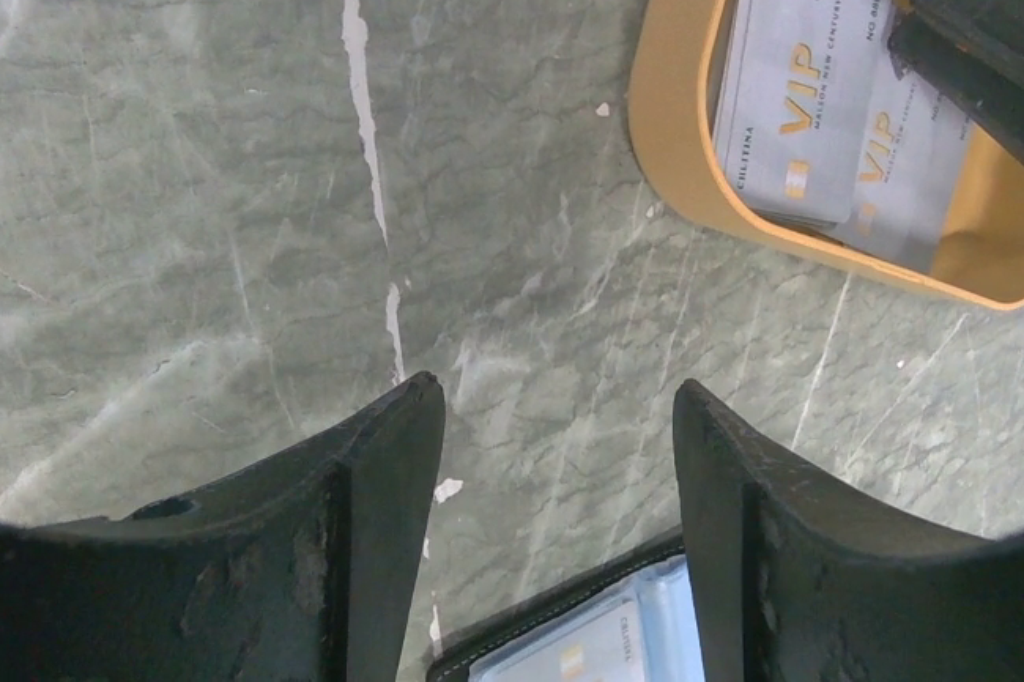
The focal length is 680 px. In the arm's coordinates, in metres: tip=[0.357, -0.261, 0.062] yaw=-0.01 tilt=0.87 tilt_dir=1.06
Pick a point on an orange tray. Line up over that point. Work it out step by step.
Orange tray: at (1010, 224)
Going straight down, the gripper lands at: (469, 343)
Error right in the picture ~ 0.219 m
Error up in the picture ~ 0.033 m
Picture right, in the arm's axes = (cos(yaw), sin(yaw)) = (cos(-0.01), sin(-0.01)) = (1.000, -0.010)
Picture up, in the arm's axes = (-sin(yaw), cos(yaw)) = (0.010, 1.000)
Move = error right * picture right + error up * picture up = 0.219 * (1.000, -0.010) + 0.033 * (0.010, 1.000) = (0.219, 0.031) m
Goal = tip + move = (0.357, -0.261) + (0.219, 0.031) = (0.576, -0.230) m
Length of the move = sqrt(0.219**2 + 0.031**2) = 0.221 m
Lined up before the move (within 0.02 m)? 0.221 >= 0.02, so no
